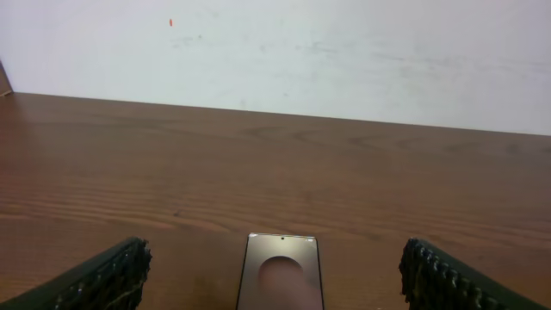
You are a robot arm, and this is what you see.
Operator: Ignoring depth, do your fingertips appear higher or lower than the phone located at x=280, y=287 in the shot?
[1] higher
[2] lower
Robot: [1]
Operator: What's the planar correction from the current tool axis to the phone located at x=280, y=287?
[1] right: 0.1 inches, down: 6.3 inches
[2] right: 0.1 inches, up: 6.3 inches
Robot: [1]
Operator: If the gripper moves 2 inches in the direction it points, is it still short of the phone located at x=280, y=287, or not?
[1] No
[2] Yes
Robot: [2]
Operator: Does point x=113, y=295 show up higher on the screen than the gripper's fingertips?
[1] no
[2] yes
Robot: [1]
